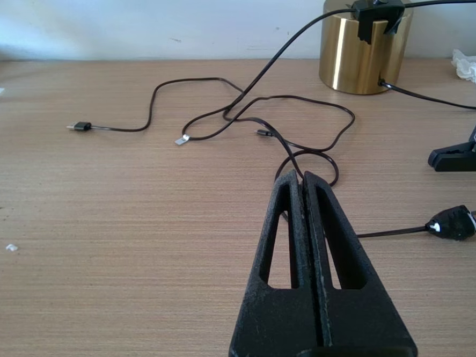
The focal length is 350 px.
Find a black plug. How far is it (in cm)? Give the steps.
Pixel: (454, 224)
Edge pixels: (448, 209), (463, 239)
Size in the image = sqrt((463 - 448)^2 + (239 - 209)^2) = 34 px
True size: about 3.1 cm
Depth = focal length * true size / size in the image = 350 * 3.1 / 34 = 31.9 cm
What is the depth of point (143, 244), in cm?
33.2
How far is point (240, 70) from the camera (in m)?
0.56
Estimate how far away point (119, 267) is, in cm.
31.6
